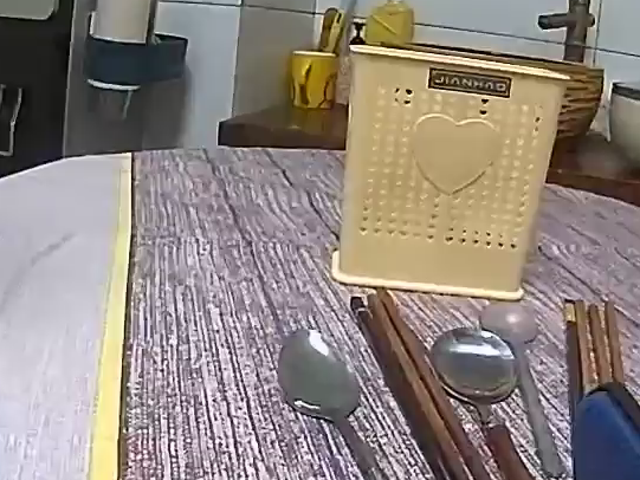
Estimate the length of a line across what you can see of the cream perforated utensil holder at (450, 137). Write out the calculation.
Real span ≈ 13.0 cm
Edge pixels: (346, 161), (543, 184)
Span in the image = √((543 − 346)² + (184 − 161)²) = 198 px
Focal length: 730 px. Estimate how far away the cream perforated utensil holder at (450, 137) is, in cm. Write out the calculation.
Distance from the camera = focal length × real span / span in the image = 730 × 13.0 / 198 = 47.9 cm
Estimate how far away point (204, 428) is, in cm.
29.2
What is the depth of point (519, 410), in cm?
32.6
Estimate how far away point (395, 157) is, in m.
0.454
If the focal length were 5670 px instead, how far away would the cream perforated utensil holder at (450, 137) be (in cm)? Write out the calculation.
Distance from the camera = focal length × real span / span in the image = 5670 × 13.0 / 198 = 372.3 cm
